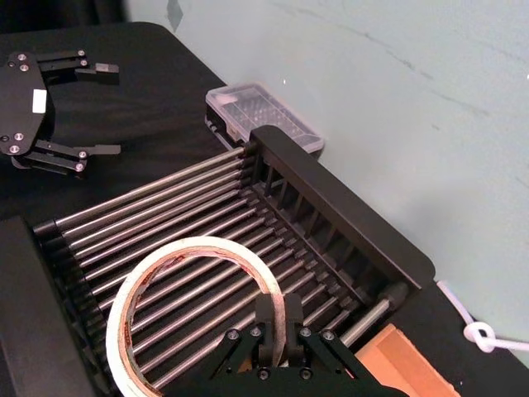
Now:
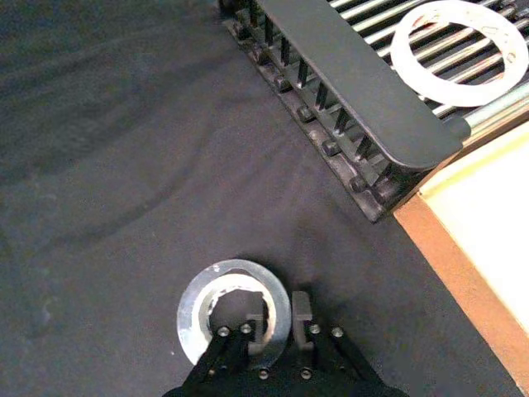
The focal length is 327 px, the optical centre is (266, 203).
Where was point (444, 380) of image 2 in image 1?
out of view
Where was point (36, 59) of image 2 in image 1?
out of view
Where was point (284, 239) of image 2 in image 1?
out of view
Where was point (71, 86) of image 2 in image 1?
out of view
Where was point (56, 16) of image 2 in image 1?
out of view
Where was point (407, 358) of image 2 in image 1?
out of view
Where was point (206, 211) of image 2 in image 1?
out of view
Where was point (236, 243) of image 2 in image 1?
out of view
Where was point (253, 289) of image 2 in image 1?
out of view
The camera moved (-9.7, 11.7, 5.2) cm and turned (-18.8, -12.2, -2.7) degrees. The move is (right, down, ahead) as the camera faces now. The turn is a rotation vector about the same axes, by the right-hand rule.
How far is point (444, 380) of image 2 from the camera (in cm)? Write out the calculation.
Match in image 1: out of view, so can't triangulate
Depth by eye ≈ 17.6 cm
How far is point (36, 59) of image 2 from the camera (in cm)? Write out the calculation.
Match in image 1: out of view, so can't triangulate
Depth by eye ≈ 26.8 cm
